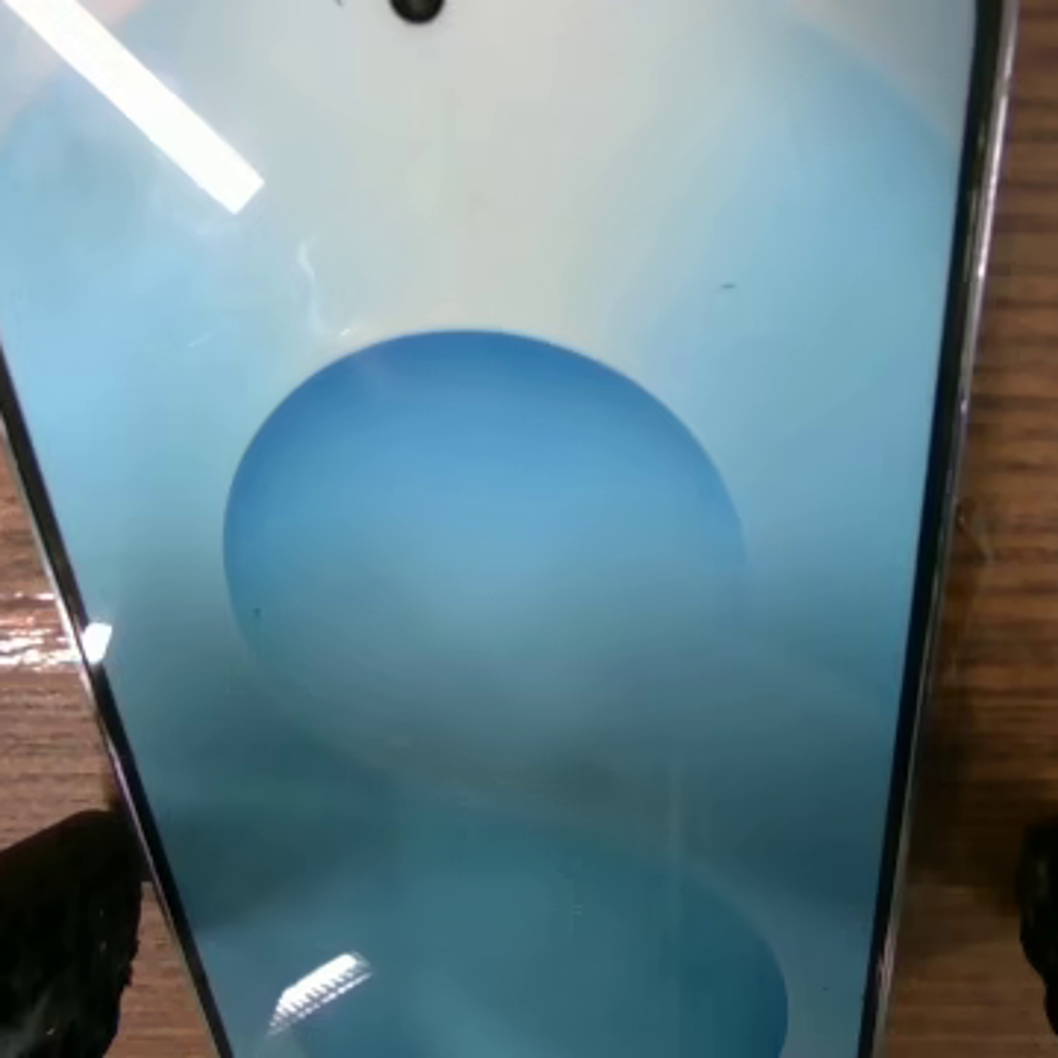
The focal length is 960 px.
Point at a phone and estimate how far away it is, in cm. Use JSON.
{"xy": [468, 289], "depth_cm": 6.7}
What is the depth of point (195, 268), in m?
0.066
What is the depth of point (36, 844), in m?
0.083
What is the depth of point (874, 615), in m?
0.079
